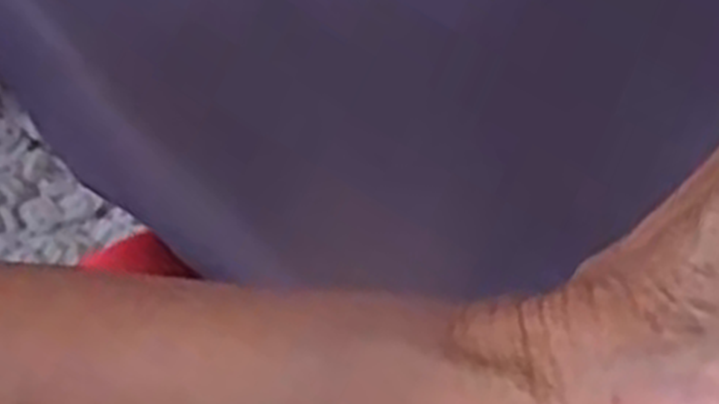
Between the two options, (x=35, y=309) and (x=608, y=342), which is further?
(x=35, y=309)

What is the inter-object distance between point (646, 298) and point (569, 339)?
16mm

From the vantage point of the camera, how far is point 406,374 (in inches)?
9.04

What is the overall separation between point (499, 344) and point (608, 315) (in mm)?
22

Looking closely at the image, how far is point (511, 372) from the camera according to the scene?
0.225 m

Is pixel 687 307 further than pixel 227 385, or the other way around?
pixel 227 385

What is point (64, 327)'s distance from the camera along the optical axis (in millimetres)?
253

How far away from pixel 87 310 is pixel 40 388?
1.8cm

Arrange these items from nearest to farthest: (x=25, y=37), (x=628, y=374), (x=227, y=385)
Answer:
(x=628, y=374) < (x=227, y=385) < (x=25, y=37)

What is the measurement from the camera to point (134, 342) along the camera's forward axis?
24.8cm

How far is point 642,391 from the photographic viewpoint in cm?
21.3

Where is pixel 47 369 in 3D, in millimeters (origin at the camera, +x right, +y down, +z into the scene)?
(-62, 34, 250)

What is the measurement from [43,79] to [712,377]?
8.27 inches

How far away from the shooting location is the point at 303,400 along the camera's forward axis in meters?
0.235

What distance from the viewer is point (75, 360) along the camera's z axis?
25.0 centimetres

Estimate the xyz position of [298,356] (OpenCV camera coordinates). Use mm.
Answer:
(-12, 30, 237)

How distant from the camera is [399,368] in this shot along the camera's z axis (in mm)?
230

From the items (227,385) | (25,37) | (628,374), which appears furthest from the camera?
(25,37)

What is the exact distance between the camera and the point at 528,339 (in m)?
0.229

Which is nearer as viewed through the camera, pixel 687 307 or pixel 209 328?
pixel 687 307

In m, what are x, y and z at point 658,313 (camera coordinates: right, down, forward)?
(0.054, 0.020, 0.216)
